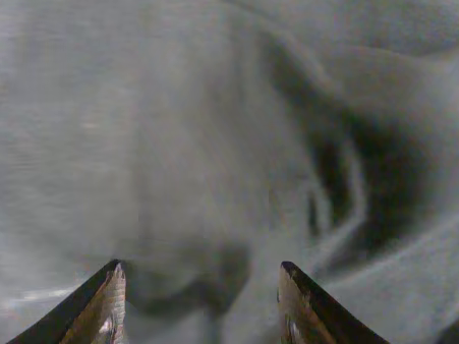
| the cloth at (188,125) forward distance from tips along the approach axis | 0.05 metres. |
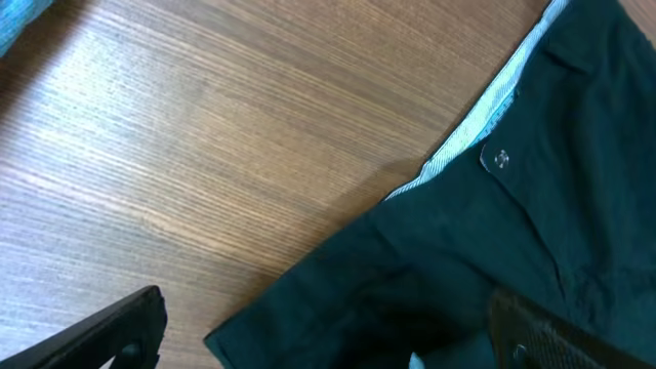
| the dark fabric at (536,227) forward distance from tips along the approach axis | 0.18 metres. |
